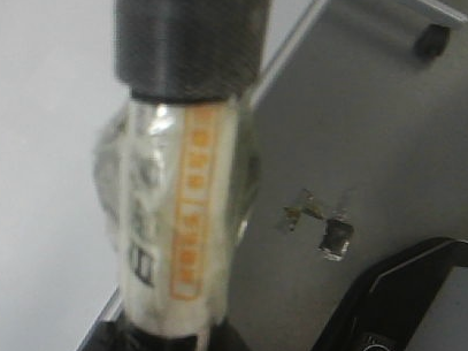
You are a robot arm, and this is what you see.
From where the picture was taken, the stand caster at (428,38) is about 106.6 centimetres away.
Measured point to point, the marker at (173,250) and the stand caster at (428,38) are 115.3 centimetres apart.
A gripper closing on the stand caster at (428,38) needs an opening of about 5.4 centimetres.
